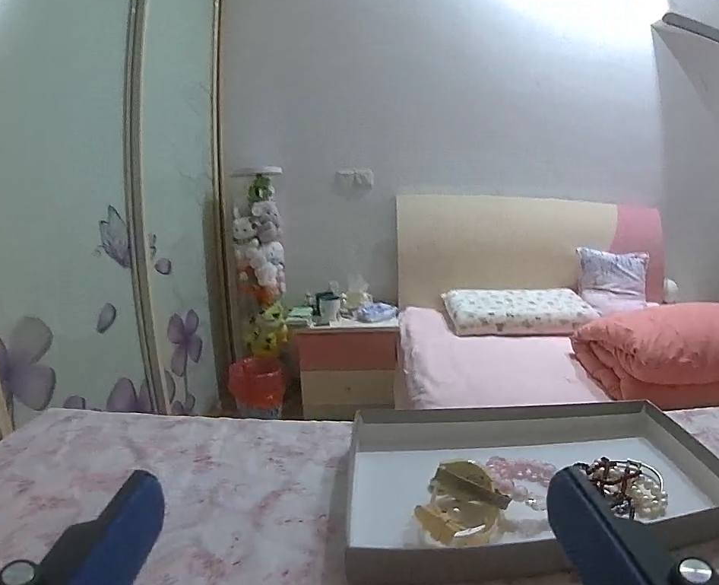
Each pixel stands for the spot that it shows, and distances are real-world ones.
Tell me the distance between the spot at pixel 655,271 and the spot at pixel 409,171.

1.41 metres

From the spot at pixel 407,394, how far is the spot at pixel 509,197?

1.23 metres

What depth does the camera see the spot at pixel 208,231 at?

2.12 metres

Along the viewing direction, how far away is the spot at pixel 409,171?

2.23 metres

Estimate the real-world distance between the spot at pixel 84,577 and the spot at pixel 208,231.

2.19 metres

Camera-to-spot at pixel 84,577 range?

0.06 metres

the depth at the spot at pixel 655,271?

2.14 metres

